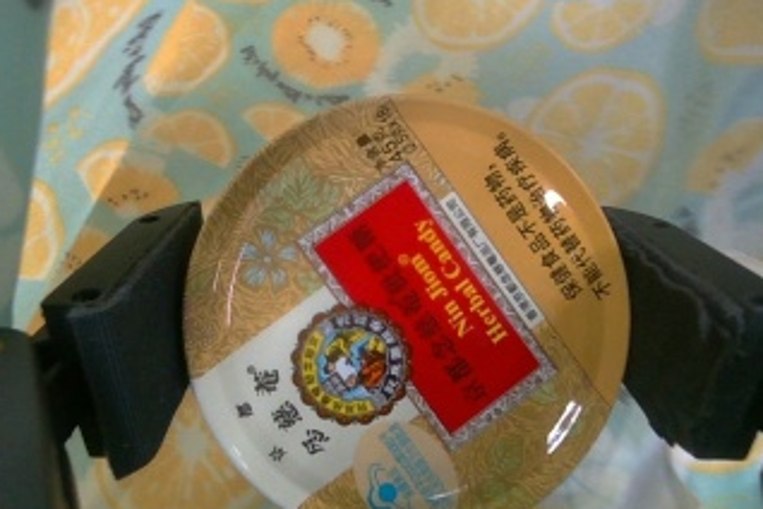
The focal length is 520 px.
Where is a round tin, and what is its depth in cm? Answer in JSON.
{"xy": [406, 284], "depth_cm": 7.3}
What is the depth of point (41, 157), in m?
0.181
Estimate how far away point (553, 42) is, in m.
0.197
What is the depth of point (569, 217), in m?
0.074
